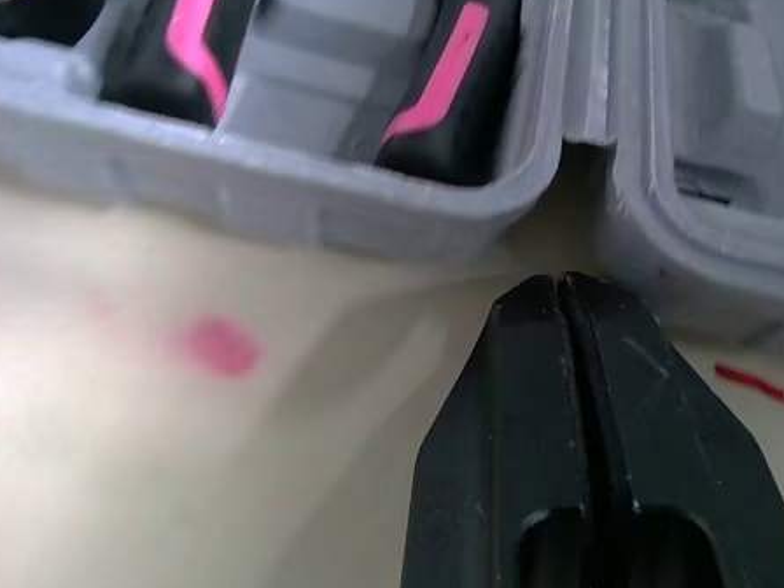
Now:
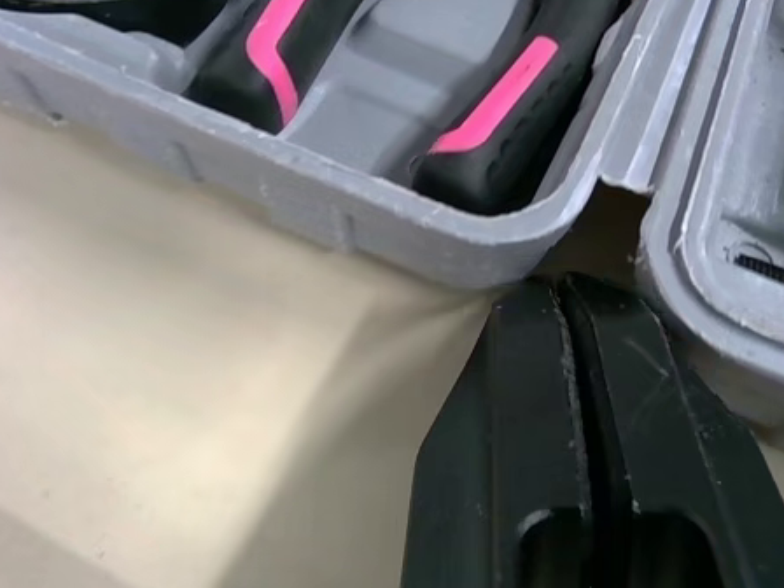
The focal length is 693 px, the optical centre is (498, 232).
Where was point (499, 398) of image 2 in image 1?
on the gripper
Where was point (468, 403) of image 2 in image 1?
on the gripper
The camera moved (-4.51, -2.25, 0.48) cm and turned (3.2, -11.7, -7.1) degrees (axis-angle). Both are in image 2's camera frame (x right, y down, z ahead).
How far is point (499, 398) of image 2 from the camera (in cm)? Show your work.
Same point in image 1: it moves with the camera, so can't triangulate
Depth by eye ≈ 6.6 cm
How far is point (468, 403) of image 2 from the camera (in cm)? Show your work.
Same point in image 1: it moves with the camera, so can't triangulate
Depth by eye ≈ 7.1 cm
